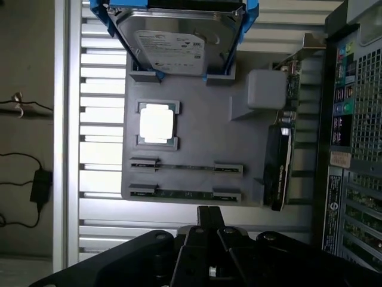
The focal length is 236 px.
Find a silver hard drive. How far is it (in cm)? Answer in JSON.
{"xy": [176, 45], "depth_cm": 21.3}
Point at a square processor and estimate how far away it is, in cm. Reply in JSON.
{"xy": [156, 124], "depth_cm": 30.0}
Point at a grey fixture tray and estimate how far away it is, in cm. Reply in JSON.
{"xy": [197, 129], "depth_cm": 31.4}
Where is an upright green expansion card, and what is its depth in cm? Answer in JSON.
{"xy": [280, 173], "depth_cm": 24.3}
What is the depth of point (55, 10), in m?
0.320
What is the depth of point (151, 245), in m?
0.095
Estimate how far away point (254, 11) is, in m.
0.156
